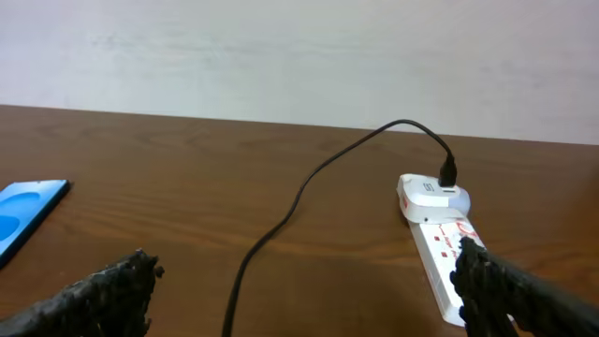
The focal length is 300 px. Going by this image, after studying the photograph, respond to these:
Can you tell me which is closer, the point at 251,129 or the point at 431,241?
the point at 431,241

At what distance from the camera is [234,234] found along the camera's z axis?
13.72 inches

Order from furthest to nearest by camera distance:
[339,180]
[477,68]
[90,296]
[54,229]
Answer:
[477,68], [339,180], [54,229], [90,296]

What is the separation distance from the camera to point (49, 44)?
1.922ft

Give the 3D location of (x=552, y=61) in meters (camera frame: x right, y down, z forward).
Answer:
(0.445, -0.184, 0.523)

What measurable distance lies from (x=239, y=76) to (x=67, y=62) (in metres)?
0.348

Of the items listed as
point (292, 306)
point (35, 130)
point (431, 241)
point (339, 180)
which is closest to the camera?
point (292, 306)

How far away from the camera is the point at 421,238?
326mm

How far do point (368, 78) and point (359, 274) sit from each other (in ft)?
1.270

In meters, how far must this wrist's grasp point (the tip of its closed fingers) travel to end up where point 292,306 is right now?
0.199

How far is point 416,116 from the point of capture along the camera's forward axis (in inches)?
23.48

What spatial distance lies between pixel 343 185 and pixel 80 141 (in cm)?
47.5

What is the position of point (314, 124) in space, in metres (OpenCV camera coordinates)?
(0.037, -0.088, 0.623)

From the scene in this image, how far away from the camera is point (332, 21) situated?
0.523 metres

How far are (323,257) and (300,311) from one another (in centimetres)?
6.7

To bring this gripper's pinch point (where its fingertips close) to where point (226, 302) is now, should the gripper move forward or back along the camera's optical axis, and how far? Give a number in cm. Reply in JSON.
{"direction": "forward", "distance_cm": 17.8}

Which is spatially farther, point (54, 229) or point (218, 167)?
point (218, 167)

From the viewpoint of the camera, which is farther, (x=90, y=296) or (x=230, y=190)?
(x=230, y=190)

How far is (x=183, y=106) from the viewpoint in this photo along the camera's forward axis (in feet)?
2.058

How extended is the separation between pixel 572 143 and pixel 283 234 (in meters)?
0.601

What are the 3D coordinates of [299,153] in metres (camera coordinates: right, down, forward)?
(0.004, -0.024, 0.520)

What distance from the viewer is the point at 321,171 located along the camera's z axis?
470 mm

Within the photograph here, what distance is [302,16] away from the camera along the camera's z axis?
52.3 cm

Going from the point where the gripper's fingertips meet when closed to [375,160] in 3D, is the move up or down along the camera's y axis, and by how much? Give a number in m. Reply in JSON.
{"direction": "up", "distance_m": 0.046}

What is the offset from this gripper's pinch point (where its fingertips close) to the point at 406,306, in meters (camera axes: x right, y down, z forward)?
(0.100, 0.091, 0.178)

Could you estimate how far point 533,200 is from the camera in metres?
0.414

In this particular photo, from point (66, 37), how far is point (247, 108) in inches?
14.38
